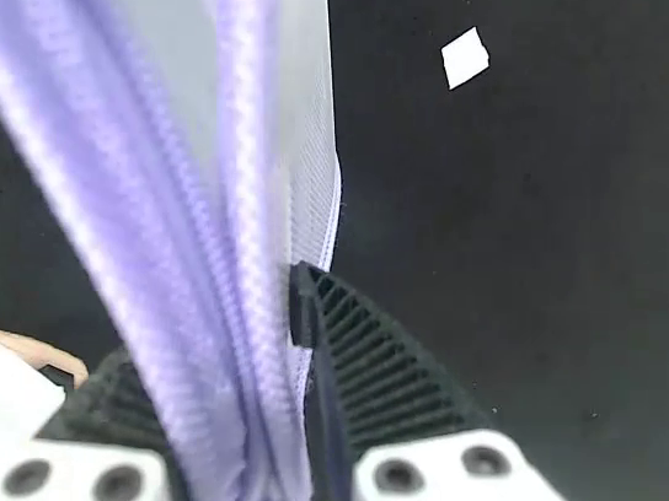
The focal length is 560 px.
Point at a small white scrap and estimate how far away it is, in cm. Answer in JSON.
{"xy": [466, 58], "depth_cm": 26.8}
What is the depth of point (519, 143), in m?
0.285
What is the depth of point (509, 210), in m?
0.293
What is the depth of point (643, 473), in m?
0.363
